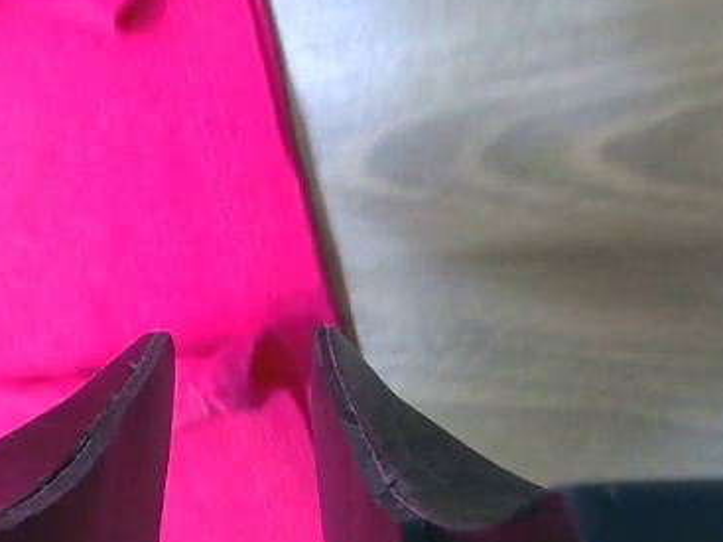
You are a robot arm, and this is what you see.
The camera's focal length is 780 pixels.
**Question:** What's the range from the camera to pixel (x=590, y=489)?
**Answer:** ~1.4 in

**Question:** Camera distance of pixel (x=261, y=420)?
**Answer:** ~8.1 in

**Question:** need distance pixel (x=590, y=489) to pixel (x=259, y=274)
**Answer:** ~6.4 in

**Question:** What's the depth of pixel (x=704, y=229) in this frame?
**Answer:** ~6.2 in

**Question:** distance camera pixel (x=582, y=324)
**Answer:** ~6.7 in

